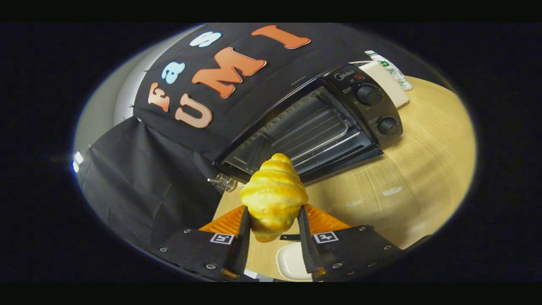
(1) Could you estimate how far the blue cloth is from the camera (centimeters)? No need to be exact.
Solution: I can't find the blue cloth in this picture.
(2) What's the camera depth reading for the point at (230, 206) (centimeters)? No need to be exact.
Solution: roughly 62 cm
(3) Point to a croissant, then give the depth in centimeters.
Solution: (274, 195), 12 cm
(4) please estimate depth for the point at (266, 185)
In centimeters, please. No need to be exact.
Solution: roughly 12 cm
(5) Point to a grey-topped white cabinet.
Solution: I can't find the grey-topped white cabinet in this picture.
